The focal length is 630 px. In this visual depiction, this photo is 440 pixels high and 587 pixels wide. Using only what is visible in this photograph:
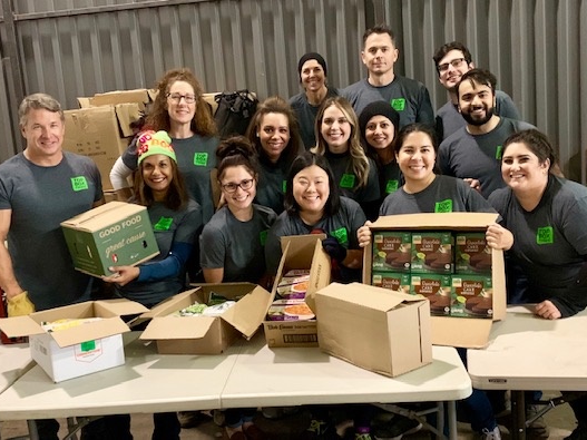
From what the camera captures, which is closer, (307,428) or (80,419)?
(80,419)

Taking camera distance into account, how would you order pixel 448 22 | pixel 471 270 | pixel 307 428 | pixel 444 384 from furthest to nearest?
pixel 448 22, pixel 307 428, pixel 471 270, pixel 444 384

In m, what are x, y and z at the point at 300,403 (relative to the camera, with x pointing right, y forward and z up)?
(0.02, 1.91, -0.56)

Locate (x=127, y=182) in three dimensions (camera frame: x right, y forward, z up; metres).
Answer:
(-0.85, 3.22, 0.19)

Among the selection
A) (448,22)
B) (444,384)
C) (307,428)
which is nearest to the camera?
(444,384)

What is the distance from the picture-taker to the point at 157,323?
2234 millimetres

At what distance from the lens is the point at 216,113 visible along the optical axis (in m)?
3.71

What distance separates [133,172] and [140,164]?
395 mm

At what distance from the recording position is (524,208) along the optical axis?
249 centimetres

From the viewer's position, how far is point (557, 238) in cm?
242

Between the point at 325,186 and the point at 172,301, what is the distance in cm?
78

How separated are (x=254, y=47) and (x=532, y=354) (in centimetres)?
303

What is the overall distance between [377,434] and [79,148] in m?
2.27

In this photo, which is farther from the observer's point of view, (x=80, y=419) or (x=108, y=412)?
(x=80, y=419)

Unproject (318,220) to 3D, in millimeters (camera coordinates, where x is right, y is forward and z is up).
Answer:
(104, 2680, 0)

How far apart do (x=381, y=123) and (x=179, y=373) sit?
156 centimetres

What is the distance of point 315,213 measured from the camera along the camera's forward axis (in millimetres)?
2682

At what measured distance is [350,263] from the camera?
2633mm

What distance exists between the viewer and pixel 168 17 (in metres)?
4.43

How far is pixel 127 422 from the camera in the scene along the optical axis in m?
2.68

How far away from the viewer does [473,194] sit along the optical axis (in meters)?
2.60

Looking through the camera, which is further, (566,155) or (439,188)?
(566,155)

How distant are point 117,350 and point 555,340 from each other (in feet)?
5.01
